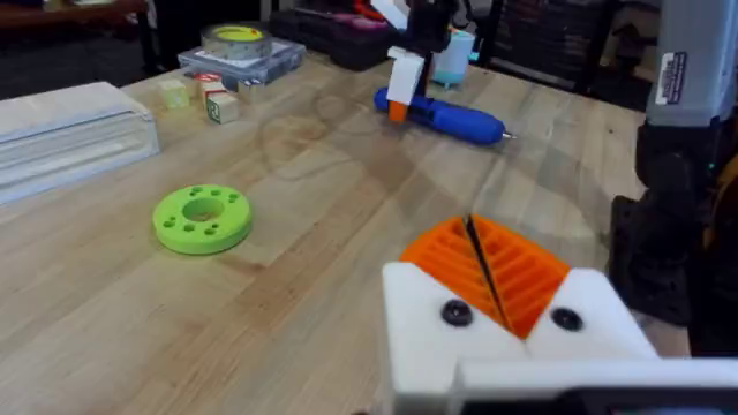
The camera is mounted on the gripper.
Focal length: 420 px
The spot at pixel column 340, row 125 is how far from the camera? Roughly 24.4 inches.
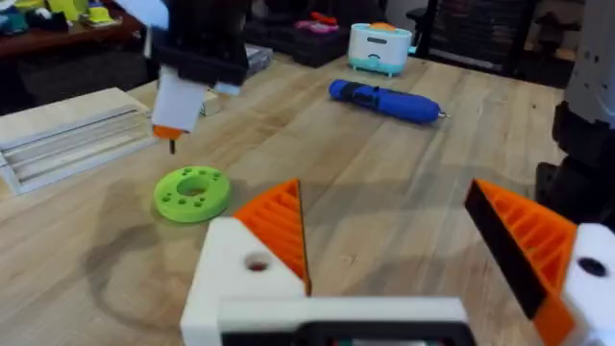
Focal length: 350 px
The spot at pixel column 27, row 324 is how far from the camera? Roughly 11.5 inches.
